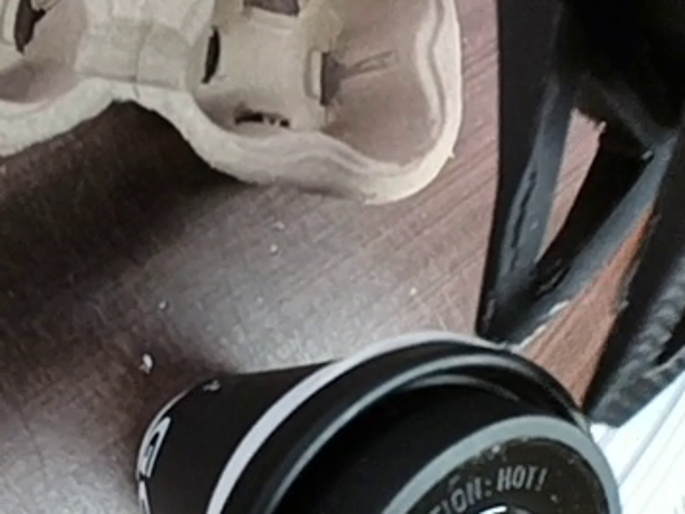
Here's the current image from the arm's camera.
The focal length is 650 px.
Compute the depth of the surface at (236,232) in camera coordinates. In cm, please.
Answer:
21.5 centimetres.
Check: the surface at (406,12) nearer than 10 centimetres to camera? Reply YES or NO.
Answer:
NO.
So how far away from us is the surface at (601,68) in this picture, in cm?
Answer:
12.7 centimetres.
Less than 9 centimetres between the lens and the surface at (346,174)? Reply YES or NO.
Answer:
NO.
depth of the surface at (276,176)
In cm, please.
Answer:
17.7 centimetres.
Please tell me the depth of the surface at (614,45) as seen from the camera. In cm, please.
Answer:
12.7 centimetres.
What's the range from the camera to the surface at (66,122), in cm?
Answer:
14.7 centimetres.
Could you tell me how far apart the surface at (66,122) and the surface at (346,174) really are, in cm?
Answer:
8.0 centimetres.
